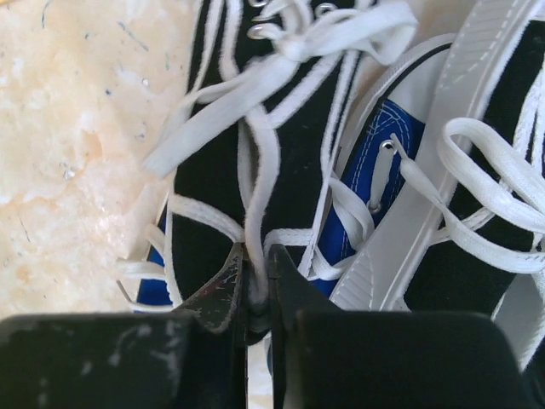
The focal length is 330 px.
How far into the scene is pixel <524, 55>, counting from the camera?
=> 13.0 centimeters
What distance separates pixel <243, 195> from pixel <492, 295>?
=> 10.6 centimeters
In this picture, how far from the camera is pixel <243, 195>?
=> 14.1 centimeters
Please tell me whether pixel <69, 235> or pixel <212, 263> is farther from the camera.
=> Pixel <69, 235>
Say the depth of pixel <268, 158>.
=> 13.3 centimeters
Which is nearer to the camera, would you say: pixel <358, 296> or pixel <492, 295>?
=> Pixel <492, 295>
